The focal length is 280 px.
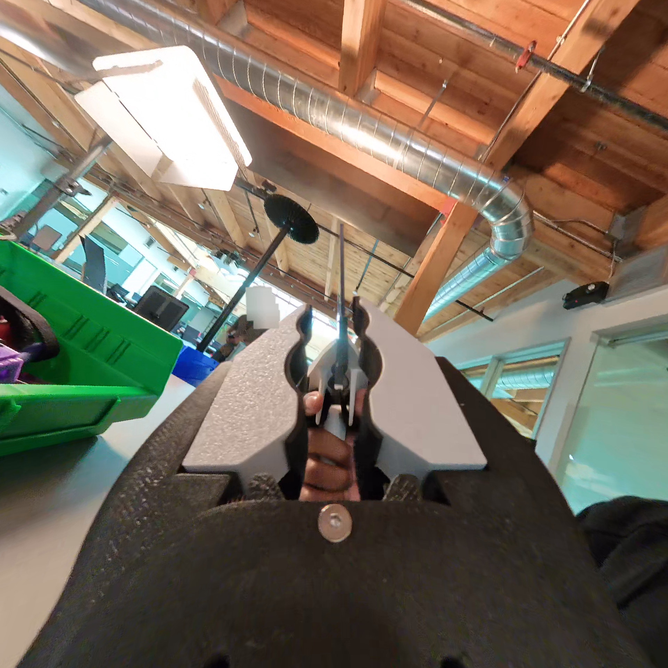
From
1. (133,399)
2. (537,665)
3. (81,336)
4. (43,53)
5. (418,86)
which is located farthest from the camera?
(43,53)

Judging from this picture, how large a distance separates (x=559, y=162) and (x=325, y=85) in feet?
5.969

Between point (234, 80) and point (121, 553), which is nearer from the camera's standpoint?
point (121, 553)

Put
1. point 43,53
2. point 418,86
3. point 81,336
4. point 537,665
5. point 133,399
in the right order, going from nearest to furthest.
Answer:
point 537,665, point 133,399, point 81,336, point 418,86, point 43,53

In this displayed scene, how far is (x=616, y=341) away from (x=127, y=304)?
18.253 feet

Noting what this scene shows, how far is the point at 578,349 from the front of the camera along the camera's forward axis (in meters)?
2.119

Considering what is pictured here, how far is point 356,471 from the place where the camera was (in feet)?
0.827

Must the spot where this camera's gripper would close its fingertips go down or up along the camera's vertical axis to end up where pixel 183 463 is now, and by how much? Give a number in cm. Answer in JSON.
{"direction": "down", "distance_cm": 4.6}

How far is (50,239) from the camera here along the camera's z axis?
13.106 feet

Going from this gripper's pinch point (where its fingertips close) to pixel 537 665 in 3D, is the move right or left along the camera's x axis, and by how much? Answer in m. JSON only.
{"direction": "right", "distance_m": 0.026}

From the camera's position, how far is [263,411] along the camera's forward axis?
0.250 ft

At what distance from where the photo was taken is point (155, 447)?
6.8 centimetres

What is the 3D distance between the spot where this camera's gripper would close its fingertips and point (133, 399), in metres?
0.190

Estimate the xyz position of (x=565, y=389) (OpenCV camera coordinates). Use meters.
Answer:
(1.686, 0.401, 2.038)

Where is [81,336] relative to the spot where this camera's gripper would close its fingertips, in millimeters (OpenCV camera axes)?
(-239, 19, 113)

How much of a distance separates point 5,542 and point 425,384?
7.49 inches

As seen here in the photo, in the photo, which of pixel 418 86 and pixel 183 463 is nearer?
pixel 183 463

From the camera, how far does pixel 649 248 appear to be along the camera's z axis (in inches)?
78.56

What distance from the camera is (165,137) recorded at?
25.62 inches

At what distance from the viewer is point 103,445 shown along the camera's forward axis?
23.2 cm

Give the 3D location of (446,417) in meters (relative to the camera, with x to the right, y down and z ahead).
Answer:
(0.030, 0.022, 0.073)

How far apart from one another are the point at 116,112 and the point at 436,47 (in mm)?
2325

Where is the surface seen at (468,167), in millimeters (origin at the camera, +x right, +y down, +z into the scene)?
(853, -1053, 1773)

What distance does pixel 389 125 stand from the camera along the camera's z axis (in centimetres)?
181.6

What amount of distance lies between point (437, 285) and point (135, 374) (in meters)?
2.047

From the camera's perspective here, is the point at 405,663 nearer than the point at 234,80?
Yes

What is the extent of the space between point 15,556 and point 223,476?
0.140m
